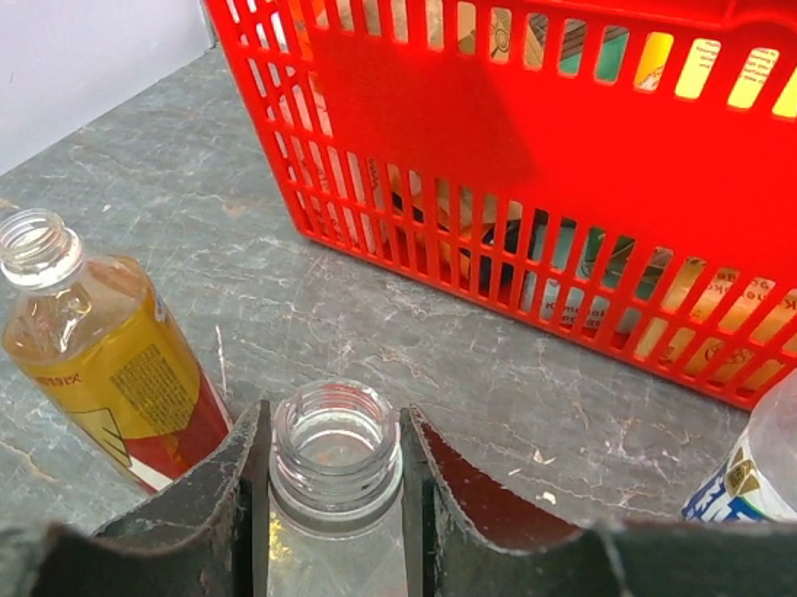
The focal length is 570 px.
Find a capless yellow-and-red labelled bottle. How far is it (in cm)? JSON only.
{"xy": [105, 351], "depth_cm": 24.0}
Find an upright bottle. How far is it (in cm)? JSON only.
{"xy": [768, 465], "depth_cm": 17.0}
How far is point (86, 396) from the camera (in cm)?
24.8
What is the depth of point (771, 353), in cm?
28.6
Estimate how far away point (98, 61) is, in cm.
67.9
